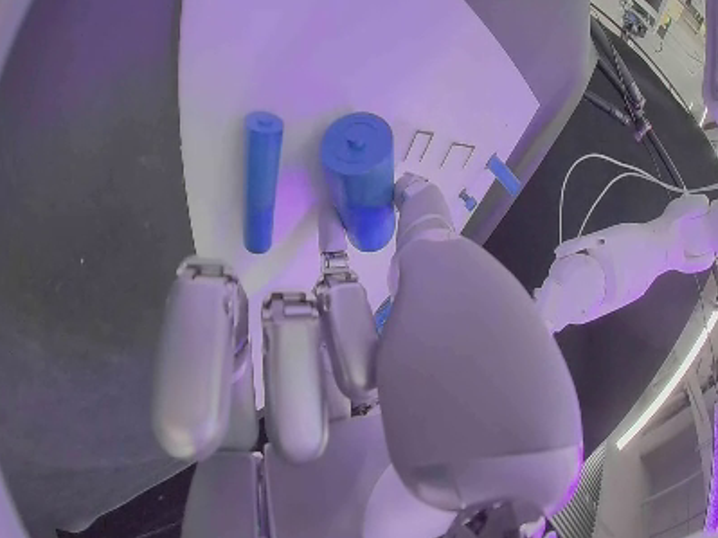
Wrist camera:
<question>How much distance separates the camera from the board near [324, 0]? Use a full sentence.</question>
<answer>The distance from the camera to the board near [324, 0] is 2.5 inches.</answer>
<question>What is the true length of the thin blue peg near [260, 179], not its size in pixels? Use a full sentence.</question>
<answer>The longest side of the thin blue peg near [260, 179] is approximately 1.9 inches.</answer>
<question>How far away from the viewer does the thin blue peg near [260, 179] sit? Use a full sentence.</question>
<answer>Seen from the camera, the thin blue peg near [260, 179] lies at a depth of 3.1 inches.</answer>
